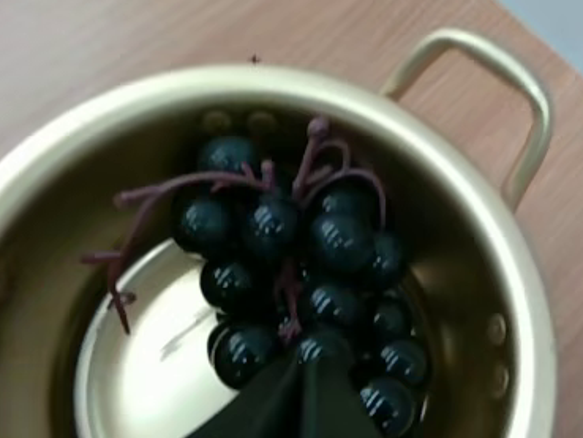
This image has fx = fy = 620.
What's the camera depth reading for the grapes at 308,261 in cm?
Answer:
16.5
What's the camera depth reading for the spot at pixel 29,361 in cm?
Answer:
18.5
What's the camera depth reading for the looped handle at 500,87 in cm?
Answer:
26.3
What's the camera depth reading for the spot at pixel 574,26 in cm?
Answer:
27.6
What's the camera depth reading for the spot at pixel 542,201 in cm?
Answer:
24.3
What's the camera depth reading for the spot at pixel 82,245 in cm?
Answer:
19.3
